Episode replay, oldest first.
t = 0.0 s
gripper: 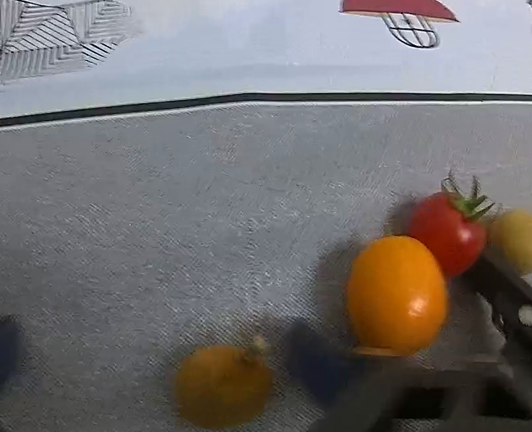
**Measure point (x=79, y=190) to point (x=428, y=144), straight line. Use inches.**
approx. 6.1 inches

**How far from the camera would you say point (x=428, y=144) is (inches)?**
approx. 8.6 inches

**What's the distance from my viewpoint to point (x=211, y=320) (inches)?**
approx. 6.5 inches

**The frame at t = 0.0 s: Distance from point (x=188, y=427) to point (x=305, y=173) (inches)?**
approx. 4.2 inches

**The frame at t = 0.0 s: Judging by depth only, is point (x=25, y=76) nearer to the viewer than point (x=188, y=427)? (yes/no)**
no

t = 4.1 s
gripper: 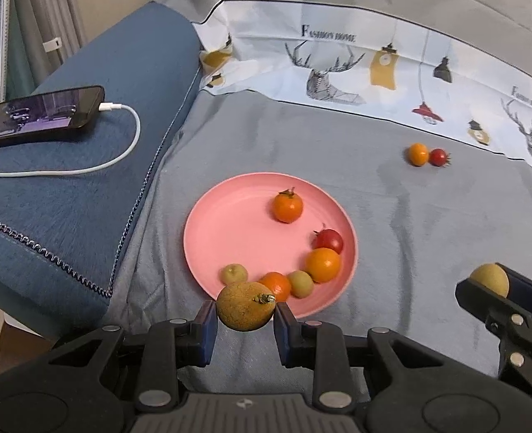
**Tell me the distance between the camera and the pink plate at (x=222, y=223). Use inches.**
approx. 14.5 inches

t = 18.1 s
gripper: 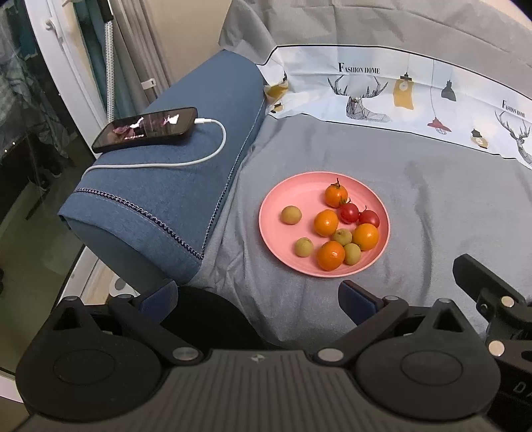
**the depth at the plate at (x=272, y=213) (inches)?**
approx. 15.0 inches

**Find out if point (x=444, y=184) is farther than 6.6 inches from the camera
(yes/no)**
yes

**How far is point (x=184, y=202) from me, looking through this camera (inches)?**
approx. 11.3 inches

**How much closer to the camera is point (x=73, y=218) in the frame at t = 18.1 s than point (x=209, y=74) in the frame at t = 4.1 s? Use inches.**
14.4 inches

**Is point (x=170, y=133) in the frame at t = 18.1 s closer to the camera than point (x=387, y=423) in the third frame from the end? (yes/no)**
no

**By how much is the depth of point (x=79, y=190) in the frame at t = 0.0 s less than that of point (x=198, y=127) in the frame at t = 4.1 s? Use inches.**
11.9 inches

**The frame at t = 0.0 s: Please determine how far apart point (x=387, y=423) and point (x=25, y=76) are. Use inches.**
approx. 8.1 inches

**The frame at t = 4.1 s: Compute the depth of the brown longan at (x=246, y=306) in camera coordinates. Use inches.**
approx. 5.2 inches

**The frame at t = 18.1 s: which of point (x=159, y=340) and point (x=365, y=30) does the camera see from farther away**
point (x=365, y=30)

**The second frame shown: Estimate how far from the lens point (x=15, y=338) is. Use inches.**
approx. 24.9 inches

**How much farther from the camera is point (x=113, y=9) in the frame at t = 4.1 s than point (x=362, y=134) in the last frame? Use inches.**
8.1 inches

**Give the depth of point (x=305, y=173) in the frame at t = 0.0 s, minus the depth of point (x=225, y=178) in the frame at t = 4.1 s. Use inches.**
-8.5 inches

